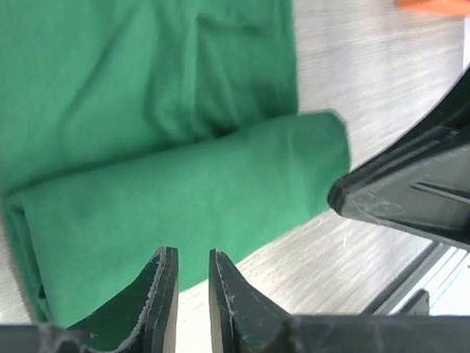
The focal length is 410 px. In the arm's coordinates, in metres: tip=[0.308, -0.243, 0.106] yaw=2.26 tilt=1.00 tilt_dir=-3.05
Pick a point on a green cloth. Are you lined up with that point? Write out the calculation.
Green cloth: at (111, 60)
Where the gripper would land if lowered straight down: (110, 237)
Error right in the picture: about 0.012 m
Error up in the picture: about 0.086 m
Picture right, in the arm's axes = (cos(yaw), sin(yaw)) = (cos(2.26), sin(2.26)) = (-0.636, 0.772)
Picture up, in the arm's axes = (-sin(yaw), cos(yaw)) = (-0.772, -0.636)
Move = error right * picture right + error up * picture up = 0.012 * (-0.636, 0.772) + 0.086 * (-0.772, -0.636) = (-0.074, -0.045) m
Goal = tip + move = (0.308, -0.243) + (-0.074, -0.045) = (0.234, -0.288) m
Length of the move = sqrt((-0.074)^2 + (-0.045)^2) = 0.087 m
Lined up (within 0.02 m)? 0.087 >= 0.02, so no
